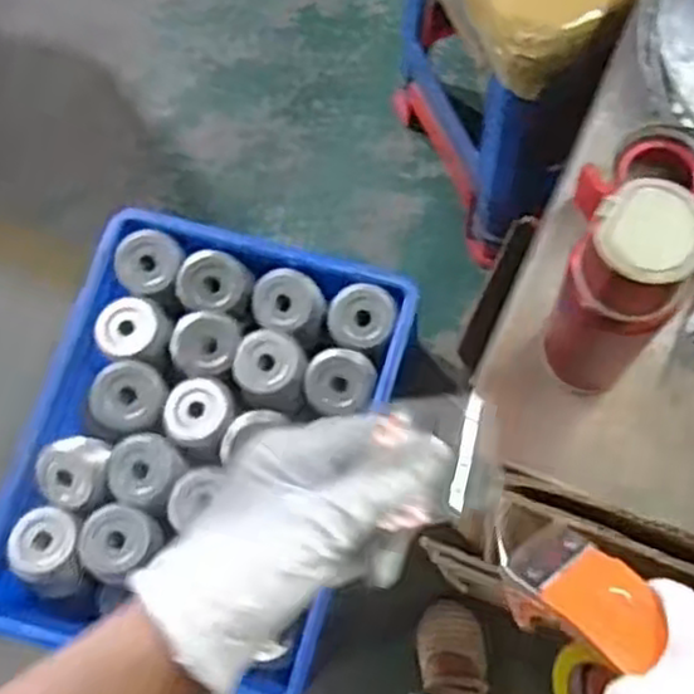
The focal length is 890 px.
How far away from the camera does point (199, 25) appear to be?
5.609 ft

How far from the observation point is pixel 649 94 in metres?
0.759

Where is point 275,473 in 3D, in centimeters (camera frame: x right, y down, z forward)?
(-2.6, 4.8, 34.6)

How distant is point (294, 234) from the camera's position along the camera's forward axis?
1.555 metres

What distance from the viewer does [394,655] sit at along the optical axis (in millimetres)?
1345

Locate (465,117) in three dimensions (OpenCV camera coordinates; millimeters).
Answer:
(187, -361, 1388)

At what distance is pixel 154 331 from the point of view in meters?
1.200

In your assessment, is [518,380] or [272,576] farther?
[518,380]

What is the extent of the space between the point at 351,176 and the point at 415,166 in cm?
11.6

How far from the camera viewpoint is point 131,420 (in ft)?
3.857

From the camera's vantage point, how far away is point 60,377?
3.971 ft

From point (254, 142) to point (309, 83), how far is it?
0.158m

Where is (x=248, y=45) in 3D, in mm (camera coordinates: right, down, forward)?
(-182, -562, 1690)

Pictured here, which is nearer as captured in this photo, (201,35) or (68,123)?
(68,123)

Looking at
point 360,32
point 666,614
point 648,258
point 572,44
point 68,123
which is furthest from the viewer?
point 360,32

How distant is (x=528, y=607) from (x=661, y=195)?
0.269m

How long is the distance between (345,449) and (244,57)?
1464 mm

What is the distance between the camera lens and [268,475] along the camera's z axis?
344 millimetres

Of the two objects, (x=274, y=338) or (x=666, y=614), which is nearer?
(x=666, y=614)

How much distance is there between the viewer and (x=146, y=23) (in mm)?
1748

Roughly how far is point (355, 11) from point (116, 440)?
38.15 inches

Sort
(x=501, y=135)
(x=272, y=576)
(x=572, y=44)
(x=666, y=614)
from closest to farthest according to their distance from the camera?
(x=272, y=576) < (x=666, y=614) < (x=572, y=44) < (x=501, y=135)

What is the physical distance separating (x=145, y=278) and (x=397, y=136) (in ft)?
1.968
